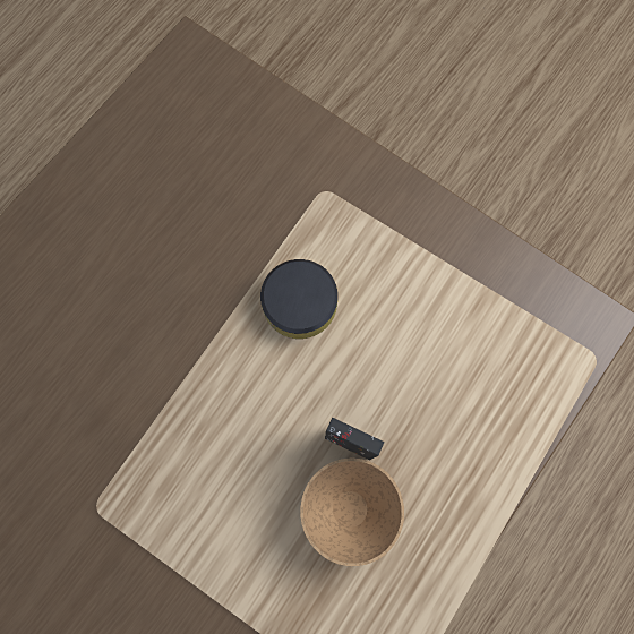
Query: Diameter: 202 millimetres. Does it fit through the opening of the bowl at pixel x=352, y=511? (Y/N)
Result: N
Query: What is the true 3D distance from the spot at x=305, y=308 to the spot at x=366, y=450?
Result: 180 millimetres
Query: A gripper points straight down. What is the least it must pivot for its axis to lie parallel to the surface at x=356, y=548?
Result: 32°
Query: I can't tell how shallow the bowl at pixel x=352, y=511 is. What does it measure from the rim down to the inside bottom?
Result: 52 millimetres
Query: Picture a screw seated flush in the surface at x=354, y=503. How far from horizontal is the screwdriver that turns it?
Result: 90°
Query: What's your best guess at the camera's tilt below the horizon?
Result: 76°
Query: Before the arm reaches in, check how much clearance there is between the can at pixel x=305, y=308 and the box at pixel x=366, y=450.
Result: 101 millimetres
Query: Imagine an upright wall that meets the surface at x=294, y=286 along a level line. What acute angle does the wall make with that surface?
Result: 90°
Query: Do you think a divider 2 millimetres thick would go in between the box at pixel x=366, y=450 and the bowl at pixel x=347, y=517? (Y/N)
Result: Y
